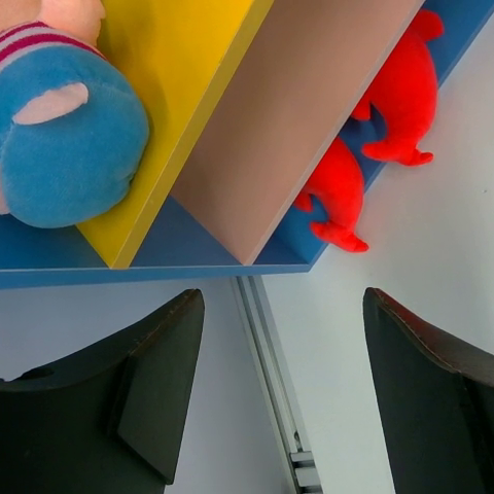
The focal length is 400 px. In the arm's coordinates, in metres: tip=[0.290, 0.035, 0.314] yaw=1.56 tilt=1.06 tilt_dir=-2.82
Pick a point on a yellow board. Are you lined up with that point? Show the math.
Yellow board: pixel (178, 50)
Where the gripper would land, going straight down: (436, 290)
Gap right in the picture ≈ -0.070 m
Gap up in the picture ≈ 0.127 m
Picture right, in the arm's axes = (cos(yaw), sin(yaw)) = (cos(1.56), sin(1.56)) = (0.011, 1.000)
Picture up, in the arm's axes = (-sin(yaw), cos(yaw)) = (-1.000, 0.011)
Move = gap right * picture right + gap up * picture up = -0.070 * (0.011, 1.000) + 0.127 * (-1.000, 0.011) = (-0.128, -0.069) m
New position = tip + move = (0.290, 0.035) + (-0.128, -0.069) = (0.162, -0.034) m
Distance to move = sqrt((-0.128)^2 + (-0.069)^2) = 0.145 m
Lined up (within 0.02 m)? 0.145 >= 0.02, so no
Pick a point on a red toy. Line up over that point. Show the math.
Red toy: pixel (402, 92)
Where the gripper would land, going straight down: (436, 290)
Gap right in the picture ≈ -0.009 m
Gap up in the picture ≈ 0.181 m
Picture right, in the arm's axes = (cos(yaw), sin(yaw)) = (cos(1.56), sin(1.56)) = (0.011, 1.000)
Picture up, in the arm's axes = (-sin(yaw), cos(yaw)) = (-1.000, 0.011)
Move = gap right * picture right + gap up * picture up = -0.009 * (0.011, 1.000) + 0.181 * (-1.000, 0.011) = (-0.181, -0.007) m
New position = tip + move = (0.290, 0.035) + (-0.181, -0.007) = (0.109, 0.028) m
Distance to move = sqrt((-0.181)^2 + (-0.007)^2) = 0.181 m
Already lined up (within 0.02 m)? 0.181 >= 0.02, so no
